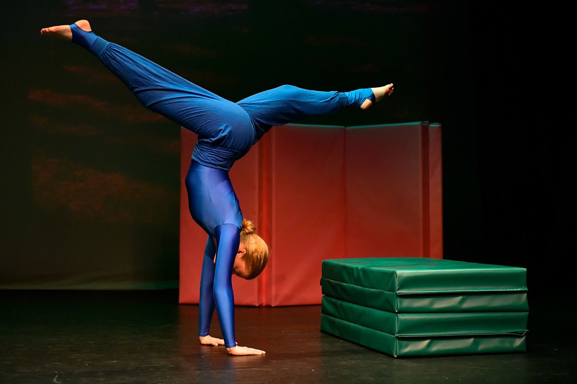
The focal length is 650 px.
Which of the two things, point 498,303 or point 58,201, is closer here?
point 498,303

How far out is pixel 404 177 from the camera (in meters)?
4.95

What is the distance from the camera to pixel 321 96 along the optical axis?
3307 millimetres

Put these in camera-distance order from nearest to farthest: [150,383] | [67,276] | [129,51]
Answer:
[150,383], [129,51], [67,276]

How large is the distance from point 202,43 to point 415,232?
3.13m

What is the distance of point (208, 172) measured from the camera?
3189mm

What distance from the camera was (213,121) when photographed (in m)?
3.14

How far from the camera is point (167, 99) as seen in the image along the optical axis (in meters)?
3.11

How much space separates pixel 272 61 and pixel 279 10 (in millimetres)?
528

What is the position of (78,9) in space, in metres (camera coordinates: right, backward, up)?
(-2.09, -6.52, 1.82)

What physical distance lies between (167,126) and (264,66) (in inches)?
46.0

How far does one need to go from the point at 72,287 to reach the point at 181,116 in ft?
12.4

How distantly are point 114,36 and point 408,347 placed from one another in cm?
481

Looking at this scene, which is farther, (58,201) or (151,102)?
(58,201)

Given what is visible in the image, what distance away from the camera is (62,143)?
6.43 metres

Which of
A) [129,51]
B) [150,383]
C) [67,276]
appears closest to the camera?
[150,383]

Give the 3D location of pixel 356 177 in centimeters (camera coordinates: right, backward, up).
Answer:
(54, -514, 11)

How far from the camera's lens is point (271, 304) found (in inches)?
197

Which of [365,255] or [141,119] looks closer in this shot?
[365,255]

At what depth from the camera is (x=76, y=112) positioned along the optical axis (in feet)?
21.2

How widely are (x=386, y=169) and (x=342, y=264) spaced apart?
66.1 inches

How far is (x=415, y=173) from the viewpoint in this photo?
491 centimetres

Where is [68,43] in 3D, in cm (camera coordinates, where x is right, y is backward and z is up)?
(-219, -650, 149)
